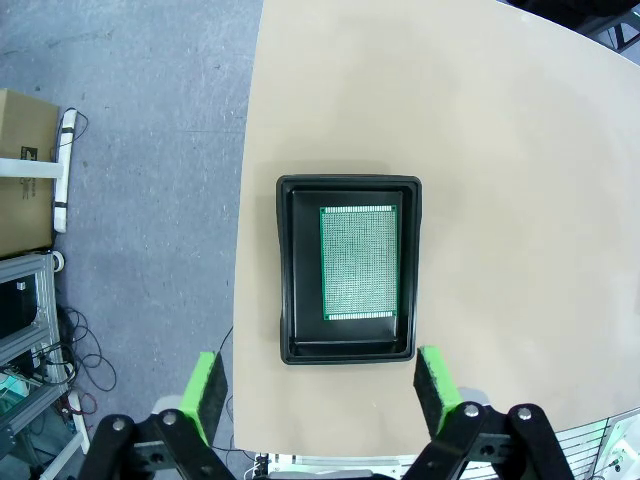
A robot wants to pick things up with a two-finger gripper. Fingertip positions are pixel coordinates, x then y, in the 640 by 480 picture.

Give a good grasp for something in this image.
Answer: [[352, 269], [421, 268]]

